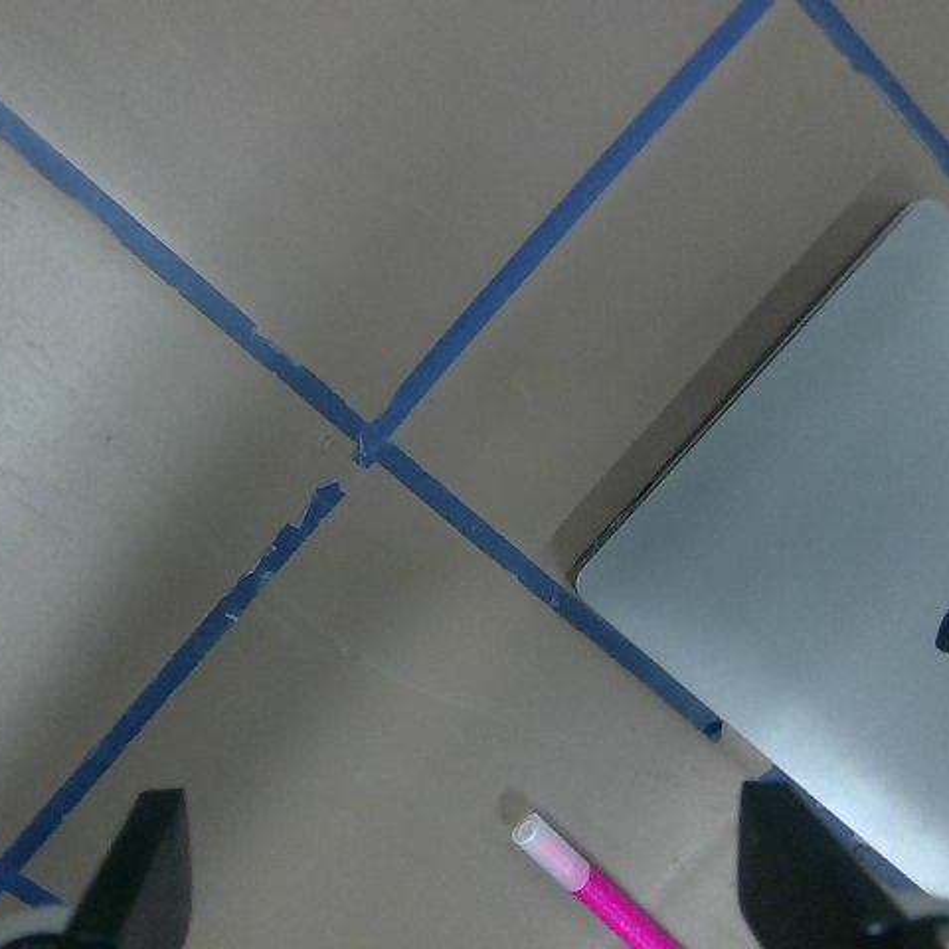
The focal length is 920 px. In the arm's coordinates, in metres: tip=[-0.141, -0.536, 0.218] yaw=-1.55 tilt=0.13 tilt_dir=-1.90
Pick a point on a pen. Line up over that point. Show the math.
Pen: pixel (602, 900)
Where the gripper would land: (353, 536)
Offset right in the image ≈ 0.105 m
Offset up in the image ≈ -0.169 m
Image right, in the arm's axes = (cos(yaw), sin(yaw)) = (cos(-1.55), sin(-1.55)) = (0.021, -1.000)
Image up, in the arm's axes = (-sin(yaw), cos(yaw)) = (1.000, 0.021)
Move = offset right * image right + offset up * image up = 0.105 * (0.021, -1.000) + (-0.169) * (1.000, 0.021) = (-0.167, -0.109) m
Goal = tip + move = (-0.141, -0.536) + (-0.167, -0.109) = (-0.308, -0.645) m
Distance to move = sqrt((-0.167)^2 + (-0.109)^2) = 0.199 m
Lined up before the move (within 0.02 m)? 0.199 >= 0.02, so no
